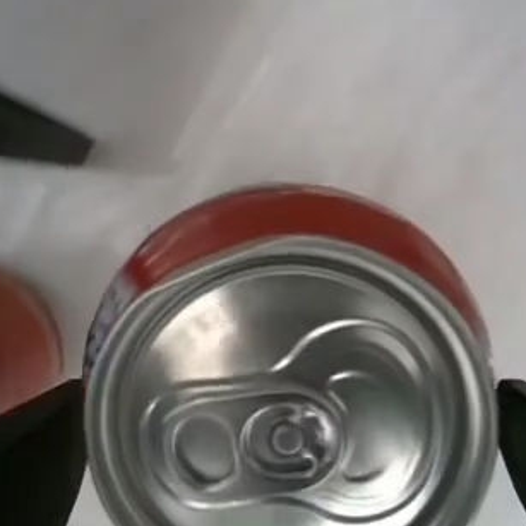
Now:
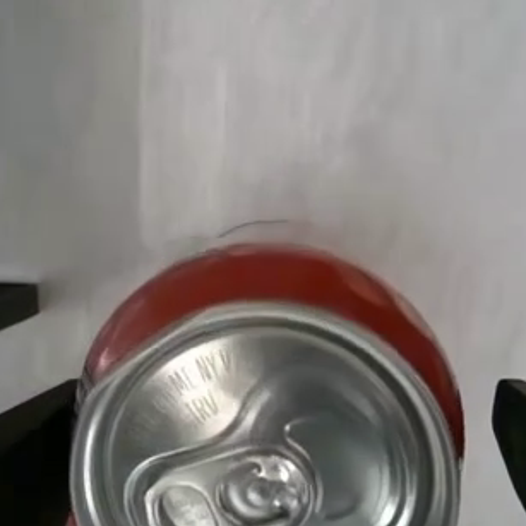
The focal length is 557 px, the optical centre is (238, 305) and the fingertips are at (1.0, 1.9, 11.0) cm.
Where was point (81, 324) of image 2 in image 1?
[116, 197]
